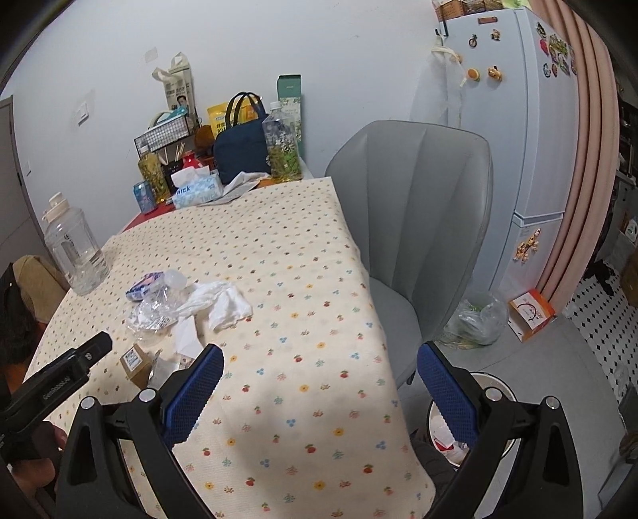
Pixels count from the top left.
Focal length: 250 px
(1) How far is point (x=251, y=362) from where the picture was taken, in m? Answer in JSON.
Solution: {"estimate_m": 0.225}
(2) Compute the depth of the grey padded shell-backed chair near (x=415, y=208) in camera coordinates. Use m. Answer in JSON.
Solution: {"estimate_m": 0.565}
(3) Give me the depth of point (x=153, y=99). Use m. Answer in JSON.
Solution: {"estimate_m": 0.674}
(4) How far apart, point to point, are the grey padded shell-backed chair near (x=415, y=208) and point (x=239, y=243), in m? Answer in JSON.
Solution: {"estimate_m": 0.425}
